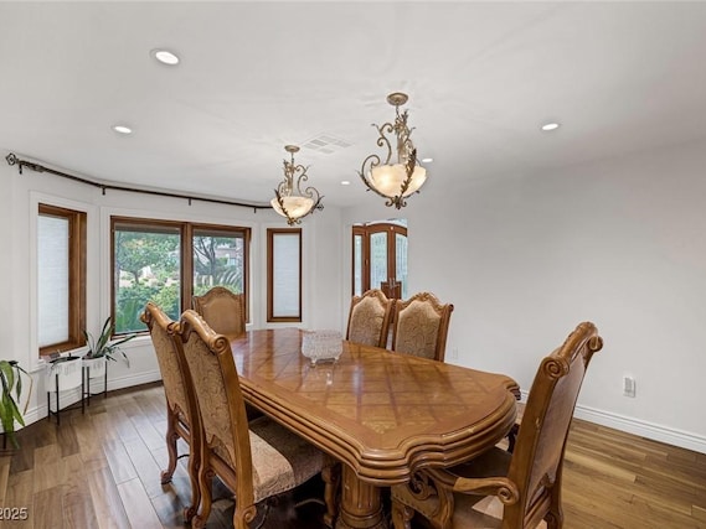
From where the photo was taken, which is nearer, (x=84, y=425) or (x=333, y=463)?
(x=333, y=463)

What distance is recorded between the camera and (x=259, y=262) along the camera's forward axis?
5.17 m

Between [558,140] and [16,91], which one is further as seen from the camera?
[558,140]

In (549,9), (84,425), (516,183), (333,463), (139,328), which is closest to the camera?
(549,9)

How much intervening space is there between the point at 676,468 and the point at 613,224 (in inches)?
73.2

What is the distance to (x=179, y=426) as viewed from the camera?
2.15m

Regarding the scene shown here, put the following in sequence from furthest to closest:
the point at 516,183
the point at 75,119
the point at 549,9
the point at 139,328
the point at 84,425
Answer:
the point at 139,328 > the point at 516,183 > the point at 84,425 > the point at 75,119 > the point at 549,9

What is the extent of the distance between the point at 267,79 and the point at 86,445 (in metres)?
2.97

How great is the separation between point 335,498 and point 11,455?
2.52m

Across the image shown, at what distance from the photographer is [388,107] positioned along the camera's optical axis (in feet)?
6.87

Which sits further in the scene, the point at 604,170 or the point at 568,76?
the point at 604,170

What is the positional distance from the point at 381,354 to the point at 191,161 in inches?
93.8

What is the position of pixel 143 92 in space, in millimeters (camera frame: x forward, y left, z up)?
(1950, 1144, 940)

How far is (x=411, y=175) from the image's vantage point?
190 centimetres

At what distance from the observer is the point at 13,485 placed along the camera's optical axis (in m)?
2.23

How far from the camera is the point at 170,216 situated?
441 centimetres

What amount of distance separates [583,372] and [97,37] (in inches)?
92.8

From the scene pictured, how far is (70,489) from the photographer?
218 centimetres

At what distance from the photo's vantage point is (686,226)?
2726 millimetres

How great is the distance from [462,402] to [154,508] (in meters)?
1.82

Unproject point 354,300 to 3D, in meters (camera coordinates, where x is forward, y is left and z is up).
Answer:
(3.38, -0.01, -0.34)

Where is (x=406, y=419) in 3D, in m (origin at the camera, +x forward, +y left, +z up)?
(1.45, -0.22, -0.63)

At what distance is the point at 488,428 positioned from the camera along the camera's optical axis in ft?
4.63
